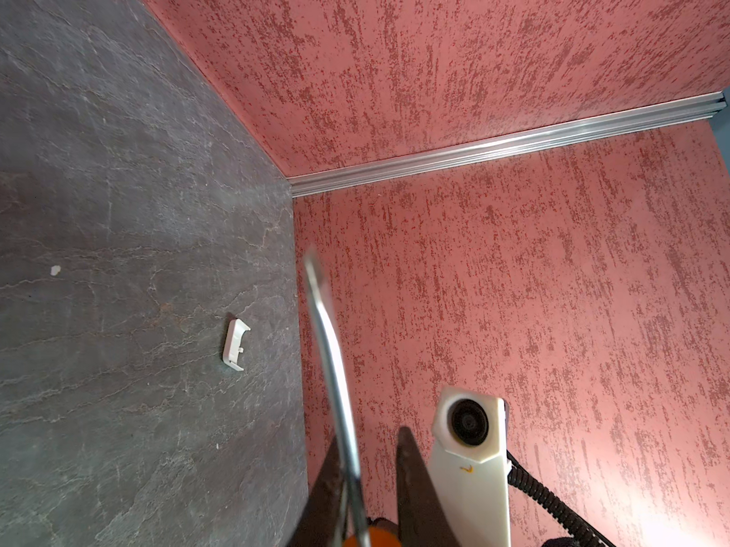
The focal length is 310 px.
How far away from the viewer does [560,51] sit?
47.3 centimetres

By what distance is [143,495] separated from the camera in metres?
0.256

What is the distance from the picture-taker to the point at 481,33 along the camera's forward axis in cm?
43.1

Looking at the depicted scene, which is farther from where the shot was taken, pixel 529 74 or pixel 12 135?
pixel 529 74

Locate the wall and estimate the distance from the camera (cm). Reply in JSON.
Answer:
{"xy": [676, 512], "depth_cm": 54.1}

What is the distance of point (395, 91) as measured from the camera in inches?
20.40

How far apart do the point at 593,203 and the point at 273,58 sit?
67.7 centimetres

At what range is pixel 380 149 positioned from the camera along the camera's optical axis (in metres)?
0.681

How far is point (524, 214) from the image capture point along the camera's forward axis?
2.212 feet

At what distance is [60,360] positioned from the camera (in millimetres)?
211

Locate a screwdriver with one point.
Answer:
[333, 360]

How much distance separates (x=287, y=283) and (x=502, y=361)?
46.2 cm

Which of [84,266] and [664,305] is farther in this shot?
[664,305]

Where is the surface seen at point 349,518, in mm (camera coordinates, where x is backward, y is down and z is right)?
(-67, 49, -3)

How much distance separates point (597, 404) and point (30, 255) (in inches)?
31.89

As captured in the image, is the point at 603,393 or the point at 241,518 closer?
the point at 241,518

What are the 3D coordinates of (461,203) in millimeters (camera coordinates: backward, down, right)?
(-702, -151, 221)

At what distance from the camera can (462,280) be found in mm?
672

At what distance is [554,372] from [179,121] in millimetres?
734
